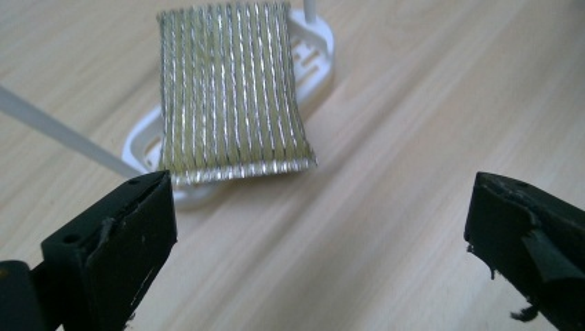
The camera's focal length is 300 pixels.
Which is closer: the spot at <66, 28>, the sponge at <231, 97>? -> sponge at <231, 97>
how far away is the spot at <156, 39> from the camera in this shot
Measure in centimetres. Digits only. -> 25.4
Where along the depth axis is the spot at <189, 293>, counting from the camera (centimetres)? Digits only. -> 17.7
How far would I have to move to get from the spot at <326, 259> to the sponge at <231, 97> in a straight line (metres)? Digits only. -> 0.113
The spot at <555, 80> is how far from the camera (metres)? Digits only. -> 0.205
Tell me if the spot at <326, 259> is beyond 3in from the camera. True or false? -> true
